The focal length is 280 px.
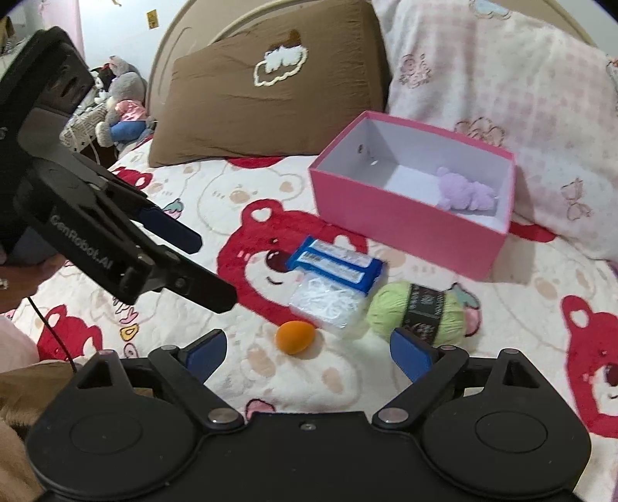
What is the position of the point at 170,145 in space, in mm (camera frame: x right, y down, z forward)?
(-364, -323, 651)

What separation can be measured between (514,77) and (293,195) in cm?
46.6

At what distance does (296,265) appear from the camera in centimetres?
40.2

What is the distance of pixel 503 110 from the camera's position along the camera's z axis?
0.348m

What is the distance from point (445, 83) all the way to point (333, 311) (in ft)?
1.411

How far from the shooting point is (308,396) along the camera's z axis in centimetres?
30.6

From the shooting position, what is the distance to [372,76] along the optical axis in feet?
1.520

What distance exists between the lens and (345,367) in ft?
1.080

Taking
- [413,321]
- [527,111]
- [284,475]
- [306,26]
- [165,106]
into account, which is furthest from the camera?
[165,106]

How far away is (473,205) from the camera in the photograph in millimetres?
420

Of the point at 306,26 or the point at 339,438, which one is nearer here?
the point at 339,438

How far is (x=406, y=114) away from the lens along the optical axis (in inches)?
18.21

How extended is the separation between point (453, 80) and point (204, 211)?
0.535m

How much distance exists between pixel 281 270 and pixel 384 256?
0.157 meters

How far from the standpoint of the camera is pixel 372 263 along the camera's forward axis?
40.2 cm

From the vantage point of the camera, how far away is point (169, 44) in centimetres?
67.1

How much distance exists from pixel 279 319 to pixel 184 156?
529 millimetres

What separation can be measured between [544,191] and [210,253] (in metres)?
0.594

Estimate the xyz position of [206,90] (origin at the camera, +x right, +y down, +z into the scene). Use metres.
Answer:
(-0.257, -0.449, 0.597)

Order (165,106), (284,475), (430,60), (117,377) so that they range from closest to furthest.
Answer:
(284,475) < (117,377) < (430,60) < (165,106)

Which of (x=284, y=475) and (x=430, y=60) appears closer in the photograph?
(x=284, y=475)

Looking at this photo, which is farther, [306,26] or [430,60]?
[306,26]

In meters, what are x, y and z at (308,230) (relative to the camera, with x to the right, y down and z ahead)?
(0.001, -0.061, 0.471)
